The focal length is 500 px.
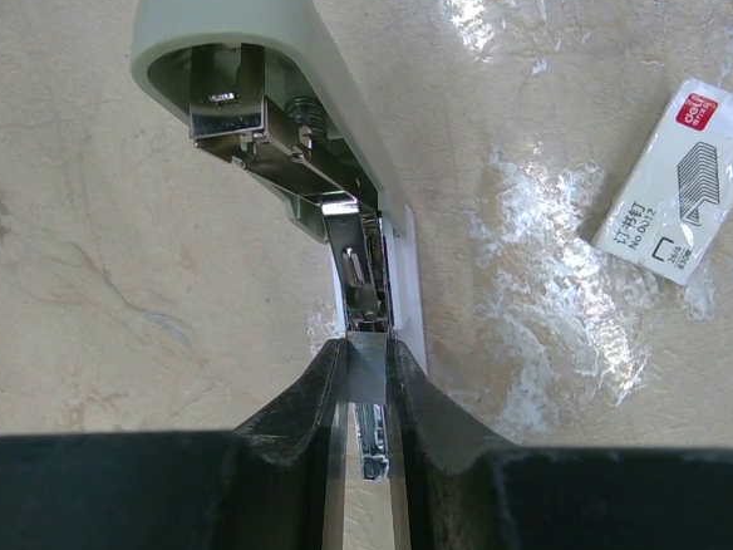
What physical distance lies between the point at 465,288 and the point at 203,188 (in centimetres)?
10.7

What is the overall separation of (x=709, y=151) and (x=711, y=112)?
1.1cm

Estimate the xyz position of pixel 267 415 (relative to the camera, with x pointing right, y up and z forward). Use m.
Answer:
(-0.018, -0.025, 0.087)

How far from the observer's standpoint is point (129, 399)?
0.220 m

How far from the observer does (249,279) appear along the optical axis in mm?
197

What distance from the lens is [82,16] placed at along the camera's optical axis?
19.1cm

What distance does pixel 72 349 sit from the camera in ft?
0.728

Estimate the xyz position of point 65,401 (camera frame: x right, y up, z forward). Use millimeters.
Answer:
(-141, -59, 228)

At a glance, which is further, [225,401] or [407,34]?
[225,401]

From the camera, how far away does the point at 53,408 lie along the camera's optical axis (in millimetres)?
231

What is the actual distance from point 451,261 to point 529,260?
0.027 meters

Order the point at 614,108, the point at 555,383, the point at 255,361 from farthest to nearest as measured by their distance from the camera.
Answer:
the point at 255,361 → the point at 555,383 → the point at 614,108

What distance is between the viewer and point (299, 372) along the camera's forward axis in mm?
200

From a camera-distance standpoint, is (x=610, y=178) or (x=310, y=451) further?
(x=610, y=178)

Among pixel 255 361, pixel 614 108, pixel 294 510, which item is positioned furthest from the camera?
pixel 255 361

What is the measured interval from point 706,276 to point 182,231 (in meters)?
0.192

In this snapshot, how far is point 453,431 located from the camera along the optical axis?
78 millimetres

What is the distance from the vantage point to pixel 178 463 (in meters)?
0.033

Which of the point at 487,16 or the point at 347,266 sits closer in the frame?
the point at 347,266

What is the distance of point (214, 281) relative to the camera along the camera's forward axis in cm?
20.0

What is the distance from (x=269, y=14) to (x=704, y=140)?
0.133m

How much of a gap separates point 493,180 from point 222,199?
10.2cm

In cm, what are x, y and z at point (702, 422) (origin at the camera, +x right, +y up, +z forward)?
(12.0, -5.3, 17.1)
